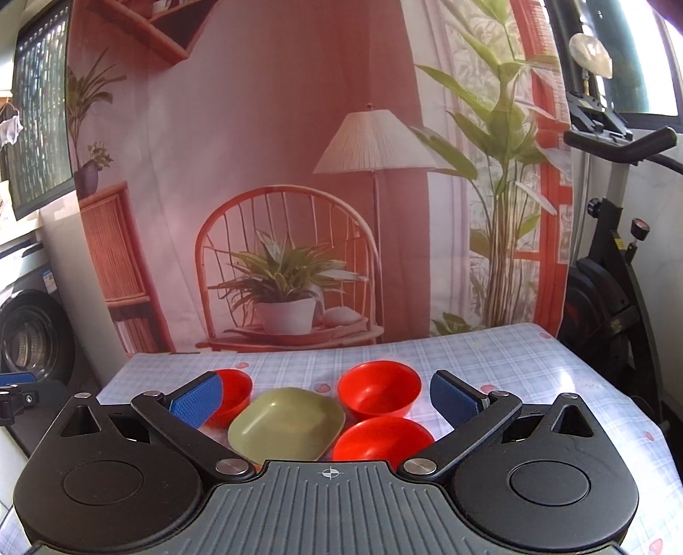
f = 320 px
* **pixel of the green plate:** x=286, y=424
* **line length point x=593, y=326 to point x=279, y=273:** 837mm.
* **point x=291, y=71 distance to camera:** 510mm.
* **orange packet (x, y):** Orange packet not found.
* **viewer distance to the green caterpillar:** Not found.
